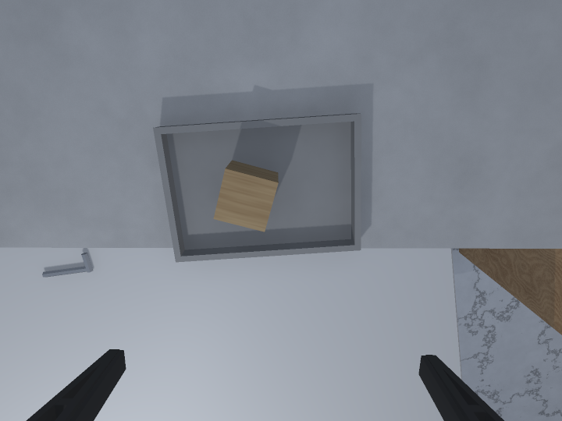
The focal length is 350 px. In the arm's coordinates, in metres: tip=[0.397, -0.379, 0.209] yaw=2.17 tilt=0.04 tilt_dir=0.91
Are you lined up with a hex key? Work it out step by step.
Hex key: at (73, 270)
Where the gripper would land: (275, 184)
Gap right in the picture: about -0.207 m
Gap up in the picture: about -0.094 m
Picture right, in the arm's axes = (cos(yaw), sin(yaw)) = (cos(2.17), sin(2.17)) = (-0.564, 0.826)
Picture up, in the arm's axes = (-sin(yaw), cos(yaw)) = (-0.826, -0.564)
Move = gap right * picture right + gap up * picture up = -0.207 * (-0.564, 0.826) + (-0.094) * (-0.826, -0.564) = (0.194, -0.118) m
New position = tip + move = (0.397, -0.379) + (0.194, -0.118) = (0.591, -0.497) m
Distance to move = sqrt(0.194^2 + (-0.118)^2) = 0.227 m
Lined up (within 0.02 m)? 0.227 >= 0.02, so no
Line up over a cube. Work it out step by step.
Cube: at (247, 196)
Where the gripper would land: (275, 184)
Gap right in the picture: about -0.023 m
Gap up in the picture: about 0.000 m
Picture right, in the arm's axes = (cos(yaw), sin(yaw)) = (cos(2.17), sin(2.17)) = (-0.564, 0.826)
Picture up, in the arm's axes = (-sin(yaw), cos(yaw)) = (-0.826, -0.564)
Move = gap right * picture right + gap up * picture up = -0.023 * (-0.564, 0.826) + 0.000 * (-0.826, -0.564) = (0.013, -0.019) m
New position = tip + move = (0.397, -0.379) + (0.013, -0.019) = (0.410, -0.398) m
Distance to move = sqrt(0.013^2 + (-0.019)^2) = 0.023 m
Lined up already (within 0.02 m)? 0.023 >= 0.02, so no
